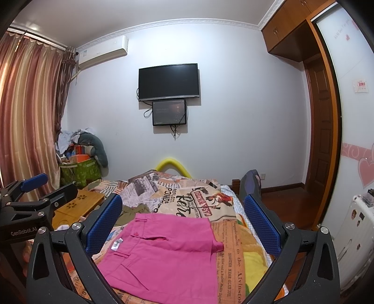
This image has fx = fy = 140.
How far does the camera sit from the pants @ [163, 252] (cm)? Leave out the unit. 36.4
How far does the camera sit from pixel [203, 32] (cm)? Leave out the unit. 145.0
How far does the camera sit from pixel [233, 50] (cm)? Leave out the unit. 148.4
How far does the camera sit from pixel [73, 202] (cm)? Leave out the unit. 76.3
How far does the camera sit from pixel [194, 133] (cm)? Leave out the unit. 173.7
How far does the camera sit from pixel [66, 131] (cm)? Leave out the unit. 171.9
